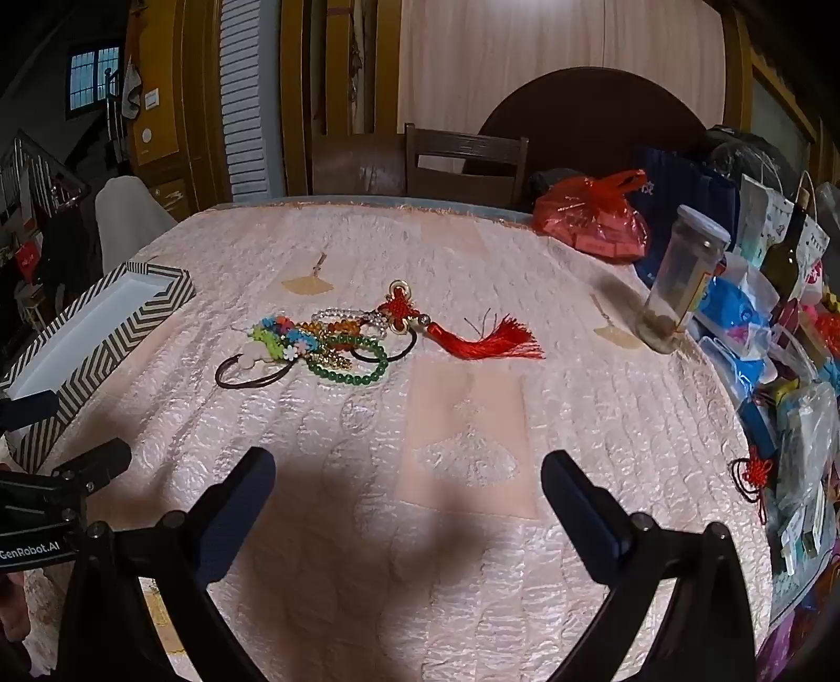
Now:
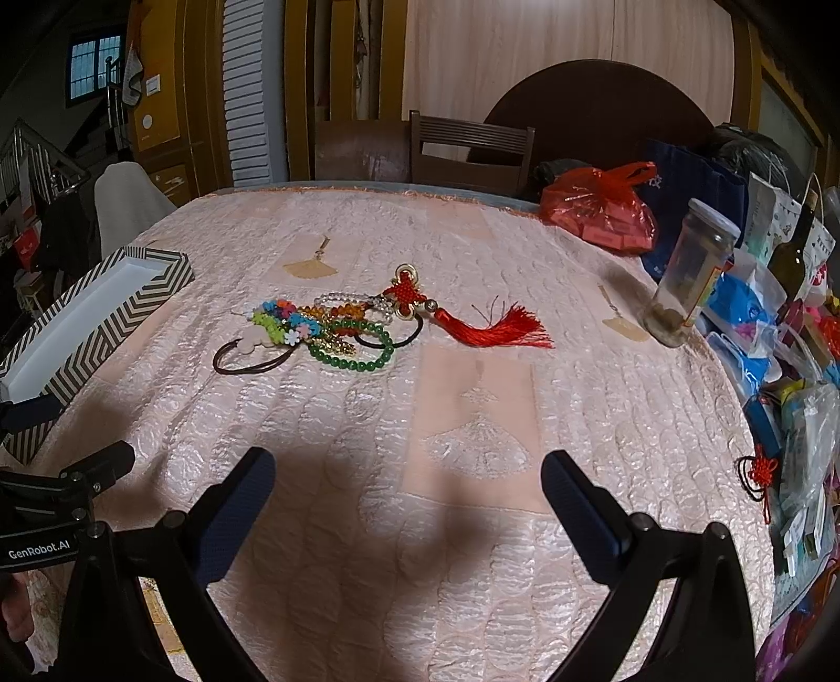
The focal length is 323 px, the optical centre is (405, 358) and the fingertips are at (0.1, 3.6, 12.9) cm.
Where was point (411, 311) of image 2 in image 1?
[405, 325]
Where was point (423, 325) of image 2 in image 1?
[417, 339]
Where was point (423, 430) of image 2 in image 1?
[415, 440]
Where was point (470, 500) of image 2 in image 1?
[461, 507]
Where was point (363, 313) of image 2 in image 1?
[358, 329]
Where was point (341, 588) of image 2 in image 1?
[337, 591]
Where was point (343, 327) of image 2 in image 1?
[339, 342]
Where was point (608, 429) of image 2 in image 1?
[598, 437]
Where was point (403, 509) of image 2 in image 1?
[396, 516]
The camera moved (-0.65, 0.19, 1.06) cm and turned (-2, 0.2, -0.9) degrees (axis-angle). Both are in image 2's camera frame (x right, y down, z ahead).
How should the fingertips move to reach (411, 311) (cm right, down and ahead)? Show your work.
Match in image 1: (405, 325)
Lens distortion: small
With the camera's turn undone = (405, 325) rotated by (2, -0.2, 0.9) degrees = (404, 314)
Disparity in x = 404 − 411 = -7 px, too small to triangulate
Depth by eye ≈ 29.5 cm
Right of the camera = (x − centre x) × depth ÷ focal length = (411 − 405) × 29.5 ÷ 323 = 0.5 cm
Down from the camera = (y − centre y) × depth ÷ focal length = (311 − 358) × 29.5 ÷ 323 = -4.3 cm
From the fingertips = (right, down, depth) − fingertips = (0.5, -4.3, 29.5) − (0.1, 3.6, 12.9) = (0.4, -7.9, 16.6) cm
Is that point where the fingertips would close? no
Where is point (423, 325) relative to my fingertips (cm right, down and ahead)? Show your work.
Match in image 1: (417, 339)
Lens distortion: small
With the camera's turn undone = (417, 339) rotated by (2, -0.2, 0.9) degrees = (416, 328)
Disparity in x = 416 − 423 = -7 px, too small to triangulate
Depth by eye ≈ 29.2 cm
Right of the camera = (x − centre x) × depth ÷ focal length = (423 − 405) × 29.2 ÷ 323 = 1.6 cm
Down from the camera = (y − centre y) × depth ÷ focal length = (325 − 358) × 29.2 ÷ 323 = -3.0 cm
From the fingertips = (right, down, depth) − fingertips = (1.6, -3.0, 29.2) − (0.1, 3.6, 12.9) = (1.5, -6.6, 16.3) cm
Is that point where the fingertips would close? no
